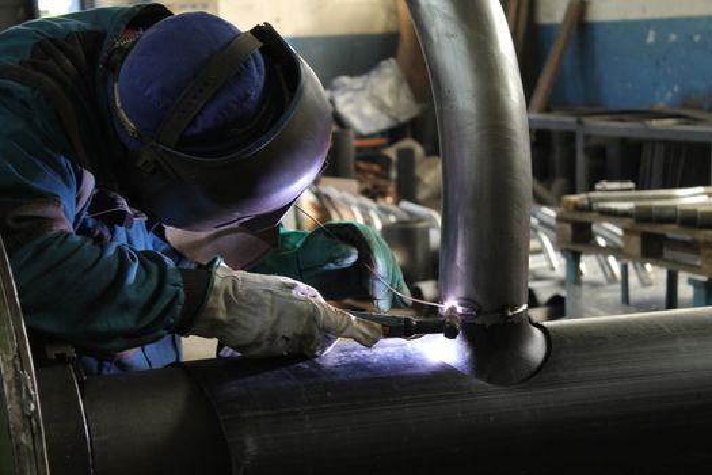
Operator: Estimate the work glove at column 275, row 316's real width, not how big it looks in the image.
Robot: Approximately 0.11 meters.
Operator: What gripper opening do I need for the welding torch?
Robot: Maybe 0.03 meters.
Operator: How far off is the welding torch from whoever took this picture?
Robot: 2.21 meters, roughly.
